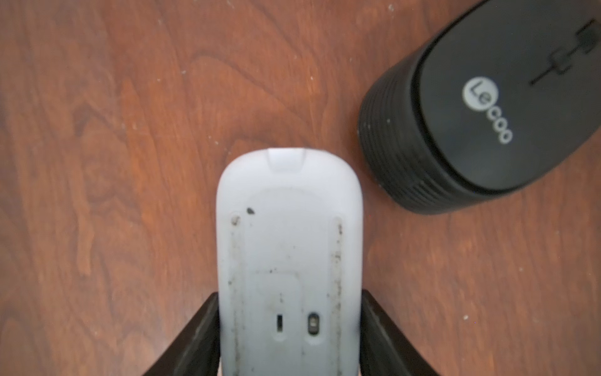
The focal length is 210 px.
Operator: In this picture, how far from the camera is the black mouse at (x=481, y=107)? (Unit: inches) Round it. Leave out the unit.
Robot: 3
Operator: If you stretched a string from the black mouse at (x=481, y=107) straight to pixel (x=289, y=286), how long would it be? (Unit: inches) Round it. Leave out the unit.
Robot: 3
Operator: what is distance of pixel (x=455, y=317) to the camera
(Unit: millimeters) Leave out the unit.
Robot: 98
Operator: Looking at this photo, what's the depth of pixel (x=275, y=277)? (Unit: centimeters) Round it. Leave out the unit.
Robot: 7
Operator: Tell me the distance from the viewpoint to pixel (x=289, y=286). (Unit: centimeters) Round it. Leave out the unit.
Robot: 7
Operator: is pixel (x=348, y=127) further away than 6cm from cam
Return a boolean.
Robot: True
